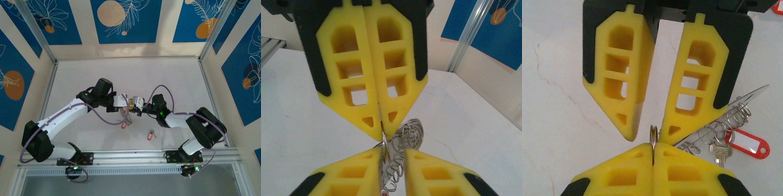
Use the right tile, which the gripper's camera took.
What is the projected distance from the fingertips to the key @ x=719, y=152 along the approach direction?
Estimated 107 mm.

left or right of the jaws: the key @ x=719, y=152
The answer is right.

